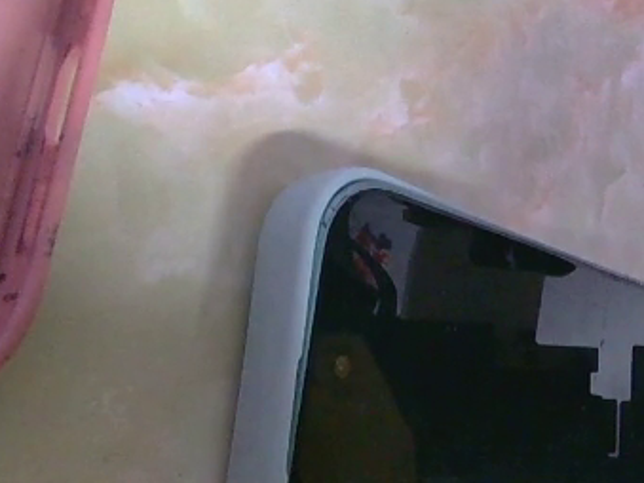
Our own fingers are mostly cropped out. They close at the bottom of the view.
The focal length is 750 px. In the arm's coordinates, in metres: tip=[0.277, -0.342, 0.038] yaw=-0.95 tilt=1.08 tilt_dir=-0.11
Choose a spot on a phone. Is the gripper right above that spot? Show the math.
Phone: pixel (443, 369)
Going straight down, the gripper lands at: (325, 473)
Offset right in the image ≈ 0.023 m
Offset up in the image ≈ 0.015 m
Image right, in the arm's axes = (cos(yaw), sin(yaw)) = (cos(-0.95), sin(-0.95)) = (0.582, -0.813)
Image up, in the arm's axes = (-sin(yaw), cos(yaw)) = (0.813, 0.582)
Move = offset right × image right + offset up × image up = 0.023 × (0.582, -0.813) + 0.015 × (0.813, 0.582) = (0.026, -0.010) m
New position = tip + move = (0.277, -0.342) + (0.026, -0.010) = (0.303, -0.352) m
Length of the move = √(0.026² + (-0.010)²) = 0.028 m
Lined up (within 0.02 m)? 0.028 ≥ 0.02, so no
